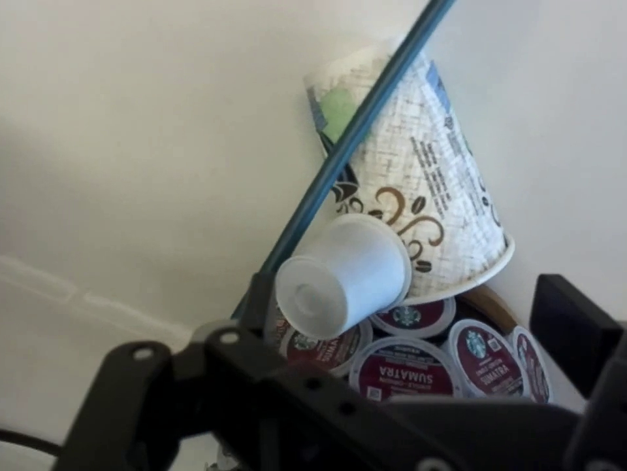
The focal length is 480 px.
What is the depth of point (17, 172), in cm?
33.3
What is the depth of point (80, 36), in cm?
28.1
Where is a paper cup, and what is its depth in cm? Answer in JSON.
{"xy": [345, 280], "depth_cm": 18.6}
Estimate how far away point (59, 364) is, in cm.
41.7
